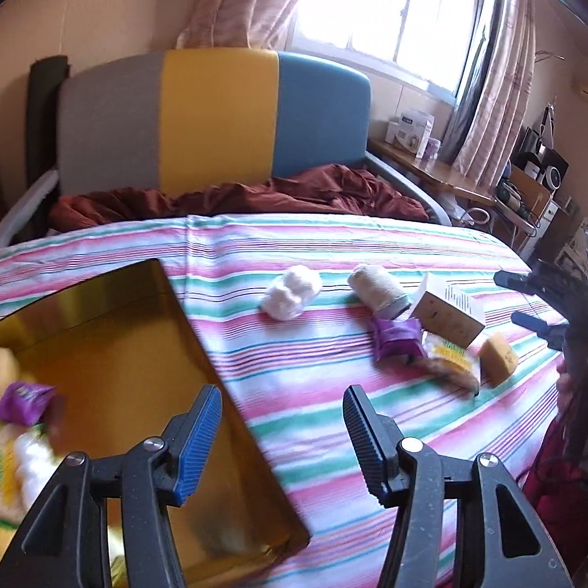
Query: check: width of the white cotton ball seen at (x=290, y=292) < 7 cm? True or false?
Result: True.
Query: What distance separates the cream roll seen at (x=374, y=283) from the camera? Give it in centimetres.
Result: Roughly 30.8 cm.
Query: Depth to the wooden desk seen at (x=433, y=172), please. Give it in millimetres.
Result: Depth: 923 mm.
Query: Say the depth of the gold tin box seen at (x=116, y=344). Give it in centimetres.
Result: The gold tin box seen at (x=116, y=344) sits about 24.4 cm away.
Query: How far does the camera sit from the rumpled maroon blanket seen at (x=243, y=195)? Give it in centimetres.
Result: Roughly 43.2 cm.
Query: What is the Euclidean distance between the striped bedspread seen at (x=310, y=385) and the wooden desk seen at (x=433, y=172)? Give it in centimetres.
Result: Approximately 112.0 cm.
